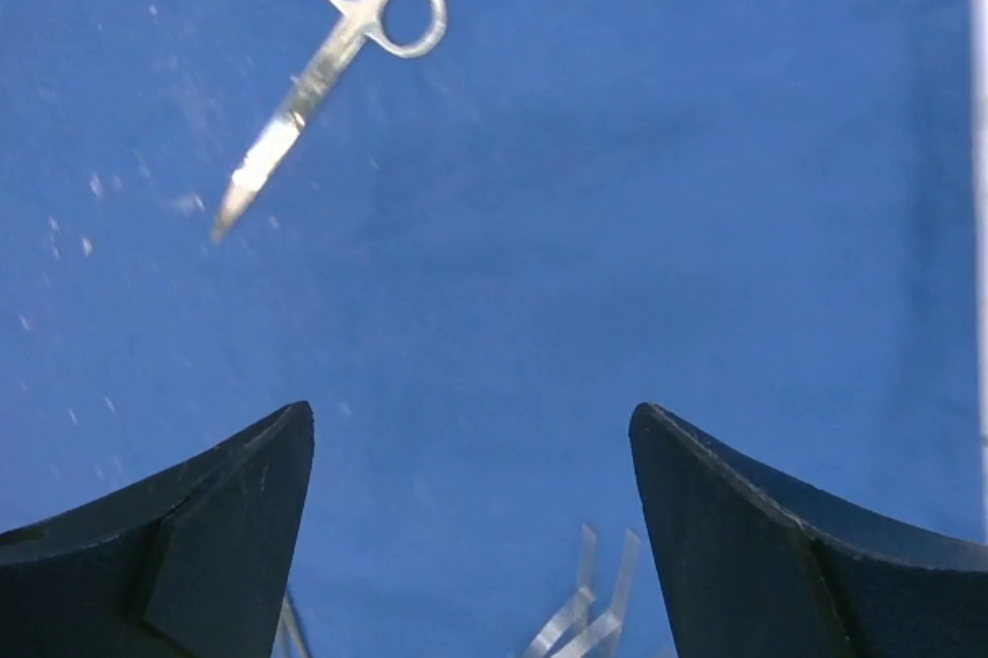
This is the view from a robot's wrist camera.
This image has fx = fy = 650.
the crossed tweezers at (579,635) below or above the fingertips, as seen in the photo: Below.
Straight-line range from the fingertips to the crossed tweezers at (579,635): 0.208 meters.
